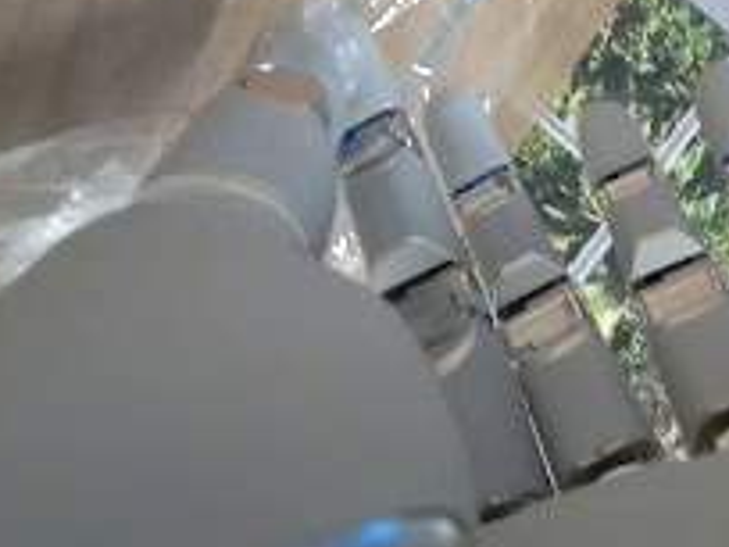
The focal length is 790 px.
Give me the depth of the spot at pixel <573, 87>. Measure in inches. Format: JSON
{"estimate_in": 21.0}
I want to know how far the spot at pixel <276, 12> is from the camera. Measure in inches. Format: JSON
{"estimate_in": 7.8}
i need the depth for the spot at pixel <562, 230>
Measure in inches. Format: JSON
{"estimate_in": 21.5}
Let me check the distance from the spot at pixel <462, 30> to the spot at pixel <276, 12>. Measure in inches. Format: JSON
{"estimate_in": 5.0}
Depth-wise, the spot at pixel <5, 41> or the spot at pixel <137, 109>: which comes first? Format: JSON
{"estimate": "spot at pixel <5, 41>"}
Compute the norm of the vector from the spot at pixel <562, 230> to the spot at pixel <573, 87>. Measure in inches. Format: JSON
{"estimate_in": 3.6}
